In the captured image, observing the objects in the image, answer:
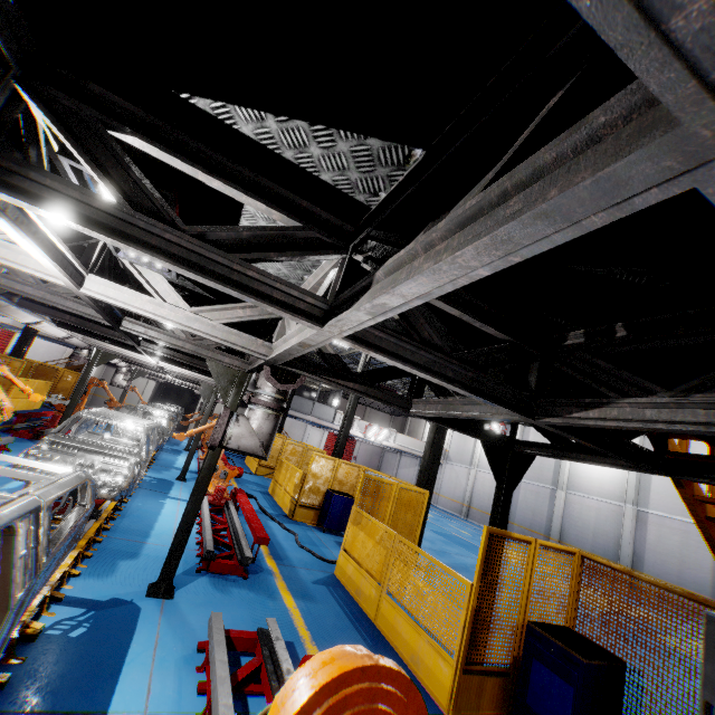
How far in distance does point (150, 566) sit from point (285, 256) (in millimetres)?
6128

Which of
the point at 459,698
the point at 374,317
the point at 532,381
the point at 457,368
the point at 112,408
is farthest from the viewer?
the point at 112,408

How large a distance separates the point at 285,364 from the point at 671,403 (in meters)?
3.49

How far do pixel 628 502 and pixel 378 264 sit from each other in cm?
2401

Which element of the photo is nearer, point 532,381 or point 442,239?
point 442,239

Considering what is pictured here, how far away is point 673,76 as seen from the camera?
547 millimetres

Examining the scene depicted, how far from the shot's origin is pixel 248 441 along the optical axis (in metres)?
4.76

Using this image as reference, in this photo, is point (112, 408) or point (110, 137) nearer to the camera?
point (110, 137)

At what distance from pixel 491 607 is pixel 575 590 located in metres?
1.65

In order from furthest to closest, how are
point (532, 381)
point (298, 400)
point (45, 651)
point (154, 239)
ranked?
1. point (298, 400)
2. point (45, 651)
3. point (532, 381)
4. point (154, 239)

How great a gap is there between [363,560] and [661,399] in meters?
6.52

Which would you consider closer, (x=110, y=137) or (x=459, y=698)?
(x=110, y=137)

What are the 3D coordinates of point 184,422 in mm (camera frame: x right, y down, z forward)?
(-7608, 2881, 15758)

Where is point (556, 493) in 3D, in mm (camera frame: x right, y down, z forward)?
(12716, 8656, 22797)

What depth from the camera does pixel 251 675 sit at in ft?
12.9

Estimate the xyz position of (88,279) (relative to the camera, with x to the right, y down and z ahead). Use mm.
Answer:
(-2663, -769, 3543)

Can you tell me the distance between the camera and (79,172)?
2.29 meters

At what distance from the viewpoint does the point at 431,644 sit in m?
5.02

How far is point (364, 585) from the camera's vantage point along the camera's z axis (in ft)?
22.6

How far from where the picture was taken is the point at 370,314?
1845 millimetres

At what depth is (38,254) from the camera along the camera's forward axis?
8.57 ft

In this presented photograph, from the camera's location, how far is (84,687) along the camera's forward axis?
327cm

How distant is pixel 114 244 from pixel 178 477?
1247cm
